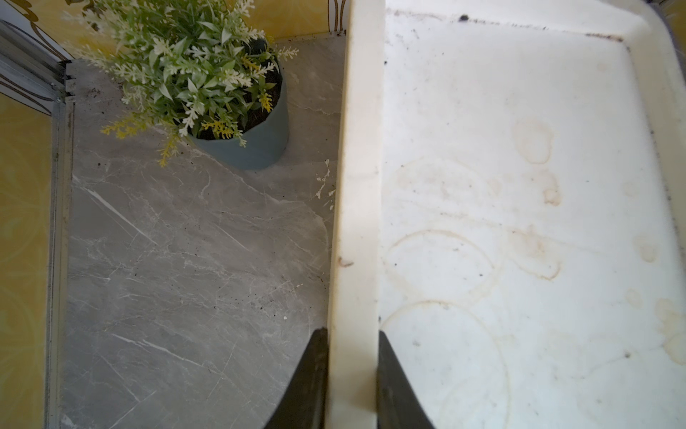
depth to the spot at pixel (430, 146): 5.0in
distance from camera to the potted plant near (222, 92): 8.6in
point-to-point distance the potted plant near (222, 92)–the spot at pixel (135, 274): 11.0in
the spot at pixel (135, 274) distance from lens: 13.0in
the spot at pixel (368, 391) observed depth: 2.8in
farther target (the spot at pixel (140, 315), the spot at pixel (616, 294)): the spot at pixel (140, 315)
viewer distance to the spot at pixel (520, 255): 4.7in
